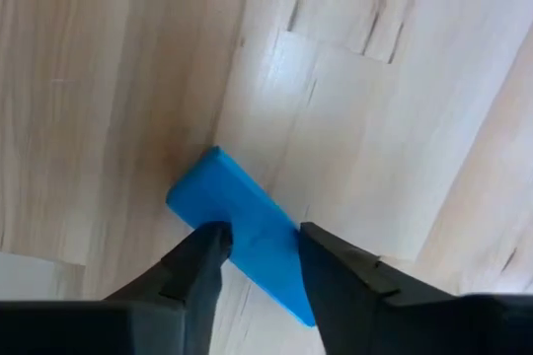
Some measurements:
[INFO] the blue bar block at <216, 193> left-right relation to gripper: Left
